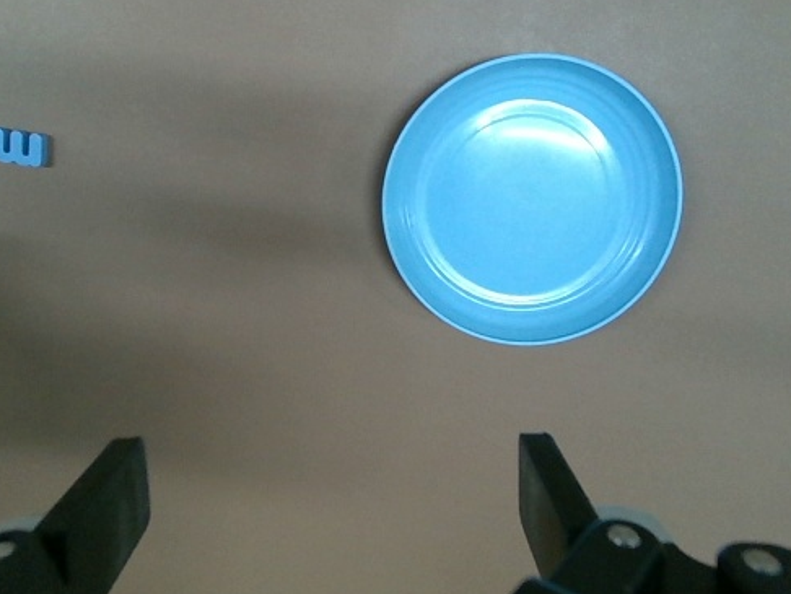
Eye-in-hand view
Which side should I shove the small blue letter seen at <20, 147> from, left or right, so it slides out of the frame across the more distant side edge?
Left.
If the photo were rotated a quarter turn clockwise, would the small blue letter seen at <20, 147> end up nearer the top or bottom?
Top.
Suppose the picture is rotated 270 degrees clockwise. Is the blue plate seen at <533, 186> then in the bottom or top half?
Top.
